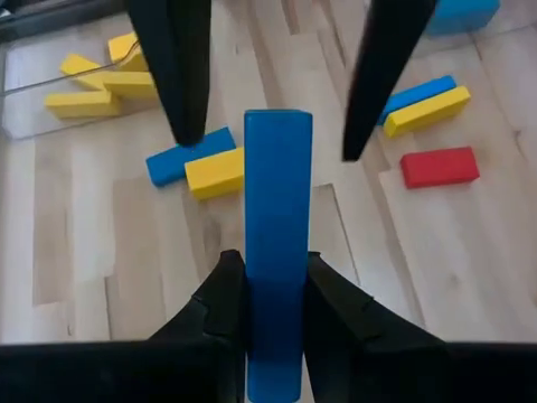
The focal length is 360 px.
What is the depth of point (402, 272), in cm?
31.5
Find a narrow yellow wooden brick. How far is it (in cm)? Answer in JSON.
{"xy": [93, 104], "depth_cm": 38.4}
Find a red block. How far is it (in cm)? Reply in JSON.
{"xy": [441, 167], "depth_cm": 32.6}
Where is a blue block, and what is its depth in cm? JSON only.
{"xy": [279, 129], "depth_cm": 7.9}
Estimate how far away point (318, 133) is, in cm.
36.7
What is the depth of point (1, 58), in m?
0.452
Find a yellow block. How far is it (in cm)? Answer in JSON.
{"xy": [437, 108], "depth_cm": 33.3}
